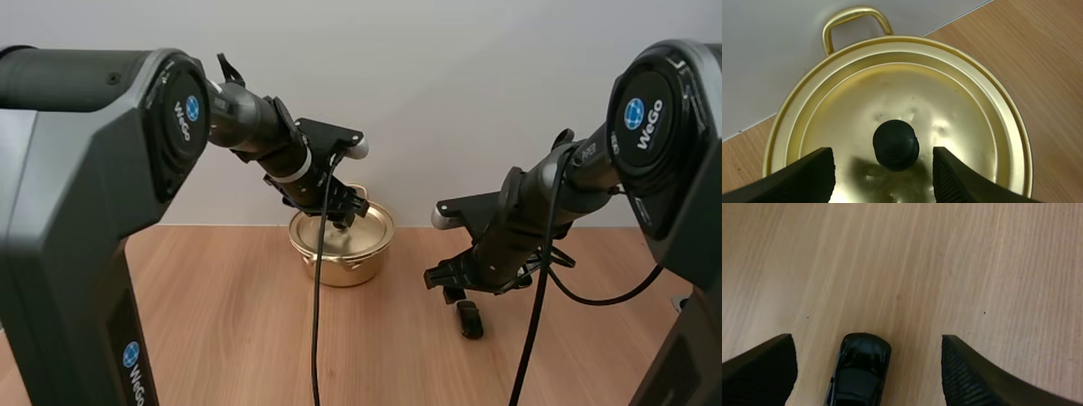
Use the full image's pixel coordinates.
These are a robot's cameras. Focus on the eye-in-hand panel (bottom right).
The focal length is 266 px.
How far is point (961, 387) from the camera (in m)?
0.090
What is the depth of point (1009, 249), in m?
0.166
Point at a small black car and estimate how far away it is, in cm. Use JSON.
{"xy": [854, 389], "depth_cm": 12.9}
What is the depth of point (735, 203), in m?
0.165
